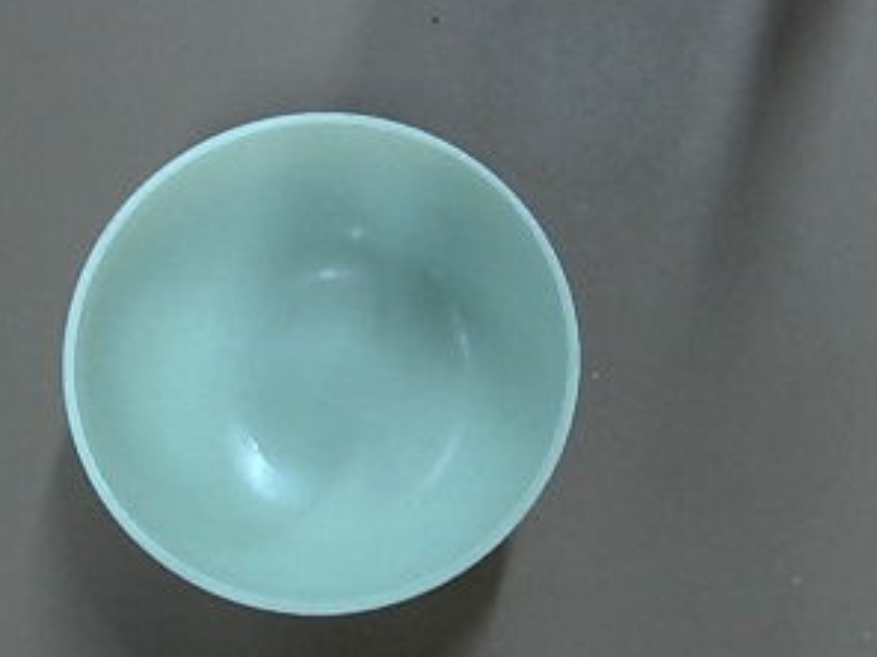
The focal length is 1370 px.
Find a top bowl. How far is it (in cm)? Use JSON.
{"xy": [324, 329], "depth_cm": 41.5}
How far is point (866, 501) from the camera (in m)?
0.402
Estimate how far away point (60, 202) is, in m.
0.430
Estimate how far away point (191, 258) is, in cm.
39.5
